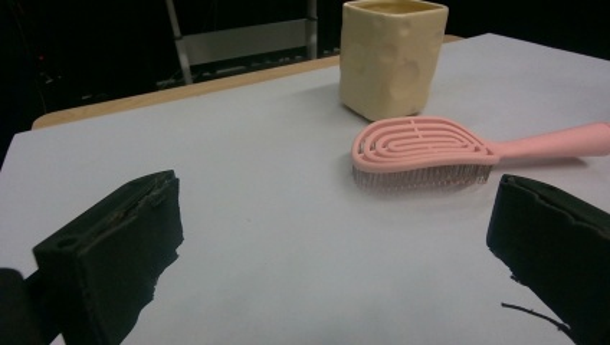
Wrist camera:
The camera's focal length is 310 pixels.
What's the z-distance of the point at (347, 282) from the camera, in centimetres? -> It's roughly 19.1 centimetres from the lens.
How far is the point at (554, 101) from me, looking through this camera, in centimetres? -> It's 38.6 centimetres away.
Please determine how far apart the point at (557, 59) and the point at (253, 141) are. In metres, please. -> I'd say 0.520 metres.
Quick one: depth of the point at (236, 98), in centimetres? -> 40.7 centimetres.
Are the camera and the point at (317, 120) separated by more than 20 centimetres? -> yes
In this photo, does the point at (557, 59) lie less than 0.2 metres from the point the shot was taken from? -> no
